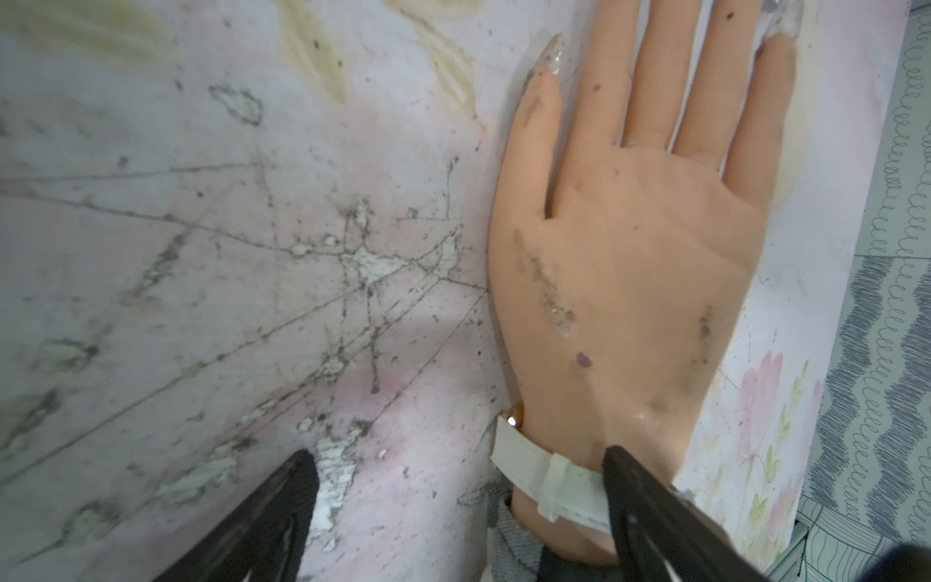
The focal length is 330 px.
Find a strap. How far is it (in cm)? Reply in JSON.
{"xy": [564, 488], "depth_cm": 10.5}
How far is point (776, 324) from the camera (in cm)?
30.2
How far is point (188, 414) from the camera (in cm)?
8.1
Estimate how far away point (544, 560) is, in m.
0.111
